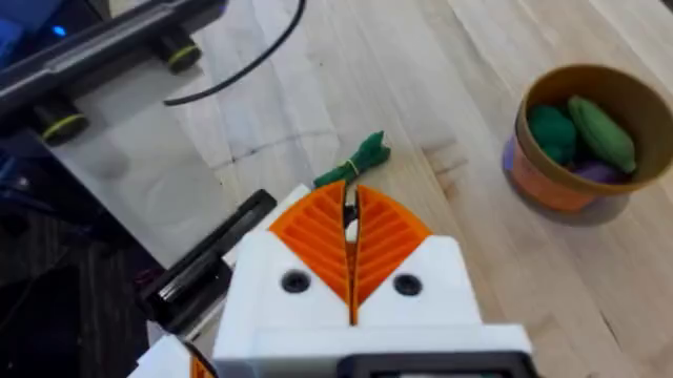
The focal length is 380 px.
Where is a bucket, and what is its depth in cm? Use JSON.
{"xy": [623, 95], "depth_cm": 39.3}
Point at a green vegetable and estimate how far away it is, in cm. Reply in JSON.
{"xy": [608, 141], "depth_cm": 38.9}
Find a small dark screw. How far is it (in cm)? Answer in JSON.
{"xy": [407, 284], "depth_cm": 11.8}
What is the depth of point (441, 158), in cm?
47.2
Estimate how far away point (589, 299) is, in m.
0.388
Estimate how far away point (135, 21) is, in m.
0.183
